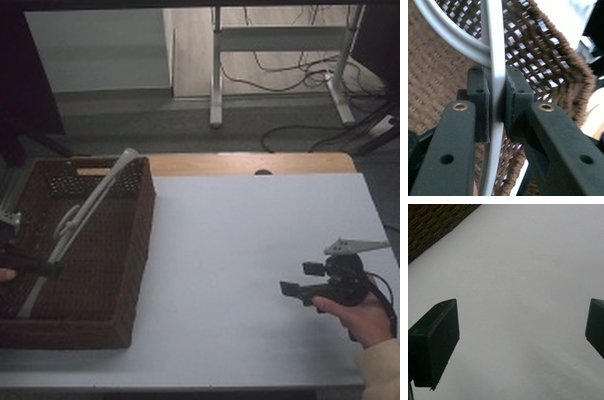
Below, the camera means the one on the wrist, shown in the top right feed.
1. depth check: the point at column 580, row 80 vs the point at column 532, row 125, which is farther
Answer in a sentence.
The point at column 580, row 80, it's more distant.
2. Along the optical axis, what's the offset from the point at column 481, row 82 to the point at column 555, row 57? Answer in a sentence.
It's 10.6 cm deeper.
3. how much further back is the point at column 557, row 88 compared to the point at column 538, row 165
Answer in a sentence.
I'd say 15.0 cm.
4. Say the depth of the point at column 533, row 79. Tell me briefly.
Depth: 24.0 cm.
